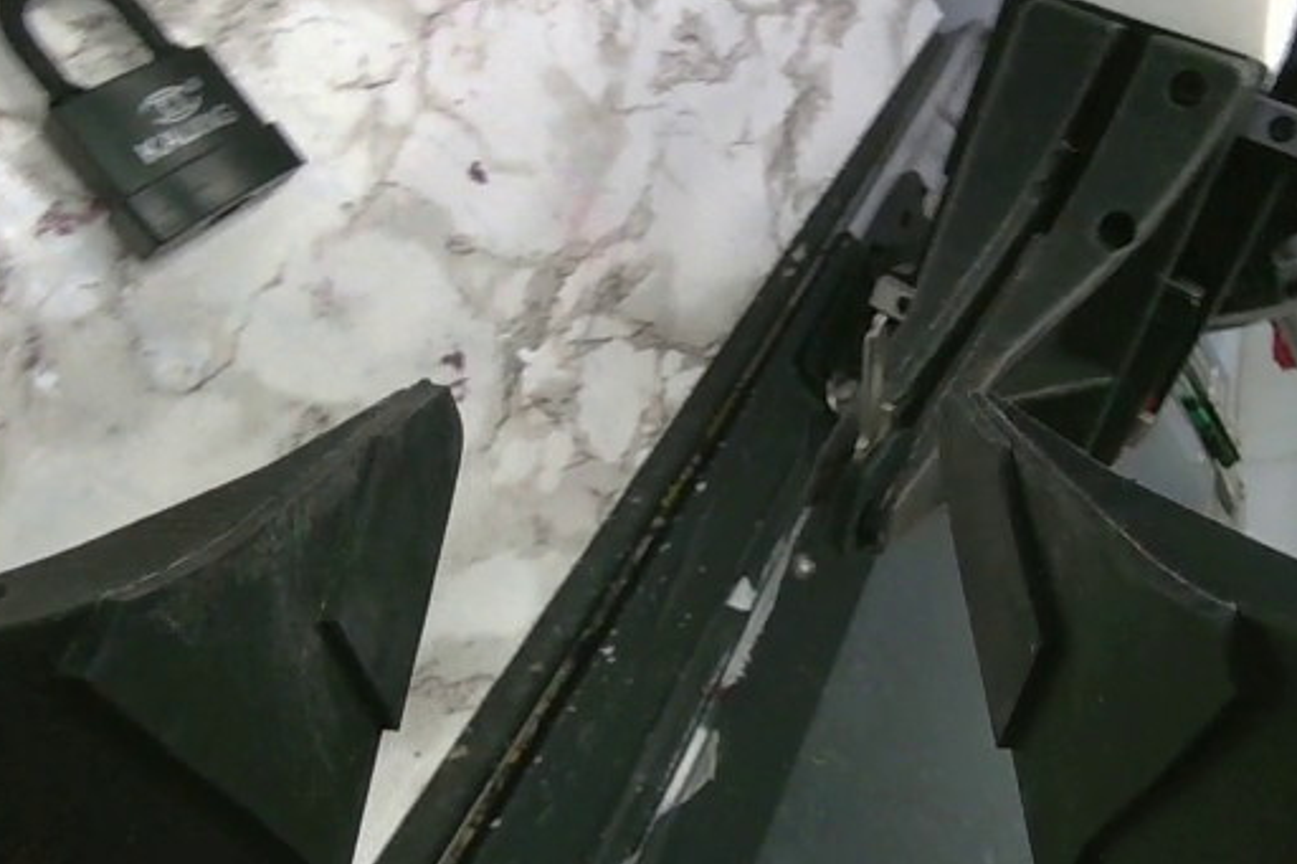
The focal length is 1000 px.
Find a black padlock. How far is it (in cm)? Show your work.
Position in the image: (163, 138)
Endpoints: (52, 144), (183, 48)
Apparent size = √((183 - 52)² + (144 - 48)²) = 162 px
Real size ≈ 4.6 cm
Distance from the camera = focal length × real size / apparent size = 1000 × 4.6 / 162 = 28.4 cm
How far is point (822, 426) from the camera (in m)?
0.535
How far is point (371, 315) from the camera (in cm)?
35.5
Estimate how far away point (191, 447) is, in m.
0.301
